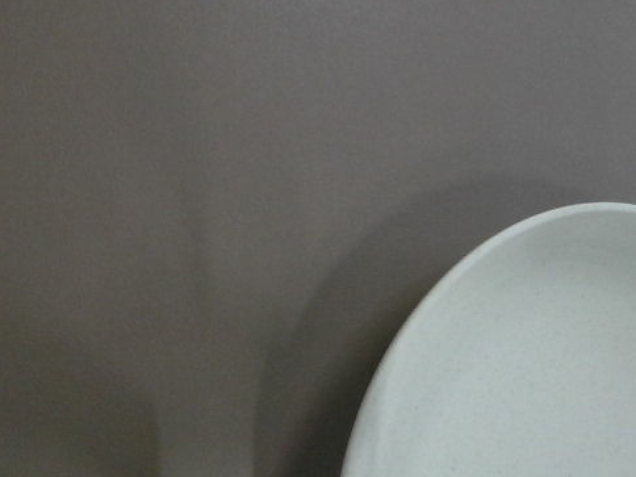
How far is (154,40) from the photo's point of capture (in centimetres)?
18.4

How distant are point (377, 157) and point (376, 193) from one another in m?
0.013

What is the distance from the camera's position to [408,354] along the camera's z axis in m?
0.178

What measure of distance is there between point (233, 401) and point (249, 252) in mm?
44

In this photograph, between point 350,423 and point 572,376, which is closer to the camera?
point 350,423

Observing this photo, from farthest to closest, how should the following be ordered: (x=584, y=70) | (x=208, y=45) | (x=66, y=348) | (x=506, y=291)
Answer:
(x=584, y=70), (x=506, y=291), (x=208, y=45), (x=66, y=348)

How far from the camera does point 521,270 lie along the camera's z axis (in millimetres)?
210

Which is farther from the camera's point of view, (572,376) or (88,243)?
(572,376)

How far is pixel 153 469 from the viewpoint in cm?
17.3

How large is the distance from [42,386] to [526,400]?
156 mm

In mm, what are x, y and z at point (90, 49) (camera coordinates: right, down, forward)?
(-66, -55, 177)

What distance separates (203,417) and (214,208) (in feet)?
0.201

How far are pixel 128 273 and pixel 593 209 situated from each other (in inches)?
5.97

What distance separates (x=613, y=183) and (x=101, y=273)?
0.198 metres

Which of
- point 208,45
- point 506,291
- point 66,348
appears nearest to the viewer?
point 66,348

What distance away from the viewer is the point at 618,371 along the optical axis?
233 millimetres

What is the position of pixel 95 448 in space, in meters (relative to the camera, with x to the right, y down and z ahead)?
(-0.060, 0.057, 0.169)

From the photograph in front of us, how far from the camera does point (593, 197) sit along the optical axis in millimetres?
242

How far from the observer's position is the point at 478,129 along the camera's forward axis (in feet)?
0.738

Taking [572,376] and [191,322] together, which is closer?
[191,322]

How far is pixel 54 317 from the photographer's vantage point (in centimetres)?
16.8

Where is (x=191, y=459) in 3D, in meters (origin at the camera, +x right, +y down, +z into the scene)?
(-0.036, 0.063, 0.178)

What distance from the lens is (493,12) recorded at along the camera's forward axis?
9.16 inches
